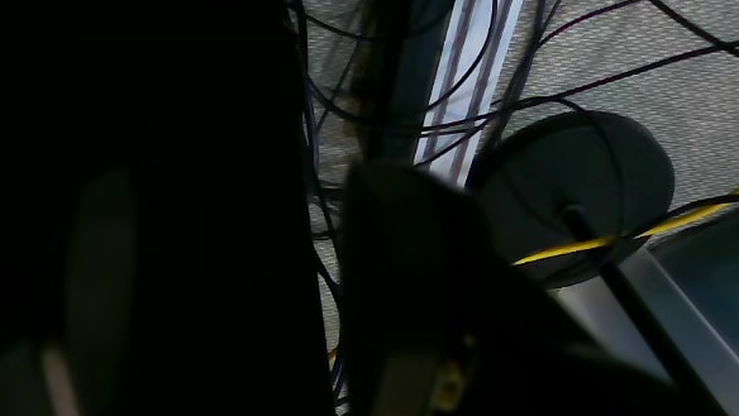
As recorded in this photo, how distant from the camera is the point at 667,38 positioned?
72.4cm

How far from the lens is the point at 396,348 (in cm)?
8.6

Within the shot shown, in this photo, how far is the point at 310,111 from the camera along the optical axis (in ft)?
2.105

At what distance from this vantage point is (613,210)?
30.55 inches

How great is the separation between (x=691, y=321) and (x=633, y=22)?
35.3cm

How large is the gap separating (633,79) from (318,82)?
0.324 meters

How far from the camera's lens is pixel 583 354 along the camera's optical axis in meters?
0.075

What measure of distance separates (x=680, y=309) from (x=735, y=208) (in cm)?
14.0

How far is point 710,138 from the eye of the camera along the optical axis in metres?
0.799

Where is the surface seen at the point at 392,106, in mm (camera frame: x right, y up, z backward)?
(17, 86, -613)

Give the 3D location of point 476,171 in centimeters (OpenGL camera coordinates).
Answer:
(10.1, 3.5, -71.3)

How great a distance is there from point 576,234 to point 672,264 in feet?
0.684

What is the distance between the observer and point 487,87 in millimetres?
659

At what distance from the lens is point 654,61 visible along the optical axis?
73.6 cm

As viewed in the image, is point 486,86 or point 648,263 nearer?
point 486,86

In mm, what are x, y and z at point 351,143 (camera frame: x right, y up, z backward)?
(-21, 60, -669)

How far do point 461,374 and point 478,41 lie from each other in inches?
22.37

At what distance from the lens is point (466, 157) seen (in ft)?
2.285

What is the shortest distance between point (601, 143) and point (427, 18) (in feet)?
0.855

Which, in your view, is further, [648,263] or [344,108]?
[648,263]
